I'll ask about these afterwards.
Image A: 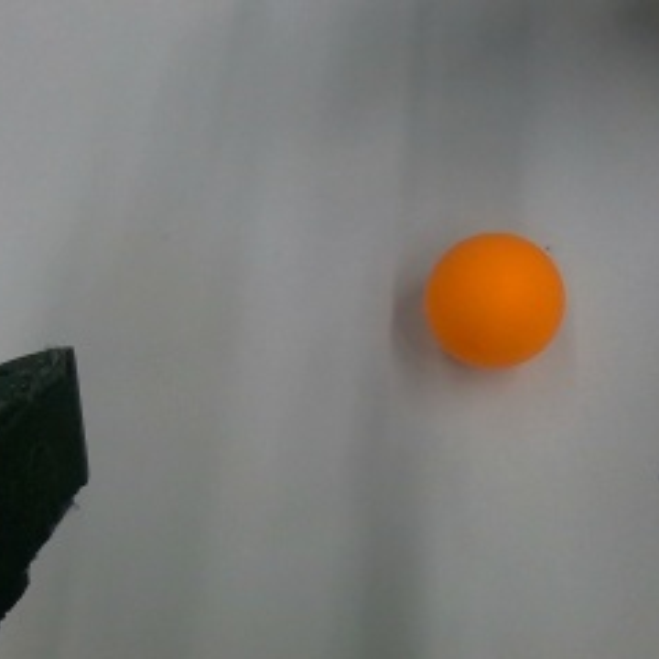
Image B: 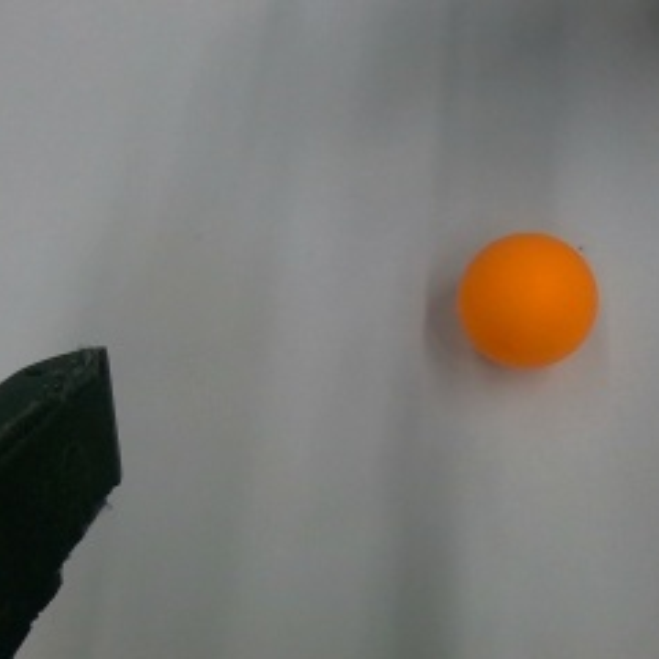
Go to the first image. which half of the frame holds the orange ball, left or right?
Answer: right
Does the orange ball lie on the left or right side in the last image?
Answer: right
